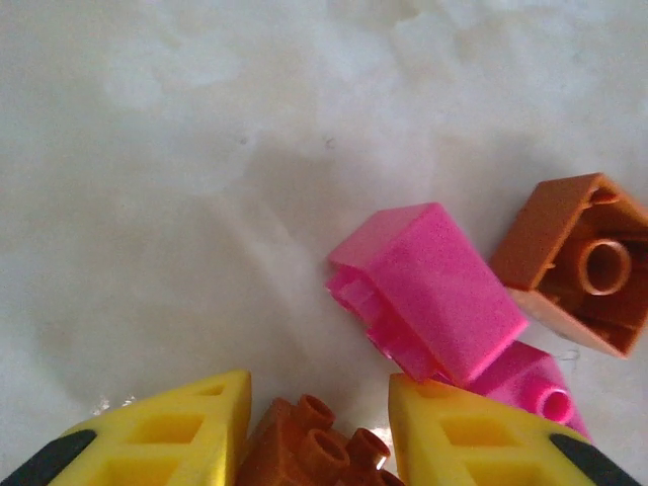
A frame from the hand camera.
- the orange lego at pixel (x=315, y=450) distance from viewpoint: 2.8 inches
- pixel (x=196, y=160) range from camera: 3.8 inches
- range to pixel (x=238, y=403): 3.1 inches
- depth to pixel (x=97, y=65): 3.6 inches
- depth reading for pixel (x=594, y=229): 4.1 inches
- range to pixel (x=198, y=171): 3.8 inches
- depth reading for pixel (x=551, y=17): 4.3 inches
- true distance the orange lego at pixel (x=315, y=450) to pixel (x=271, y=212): 2.1 inches
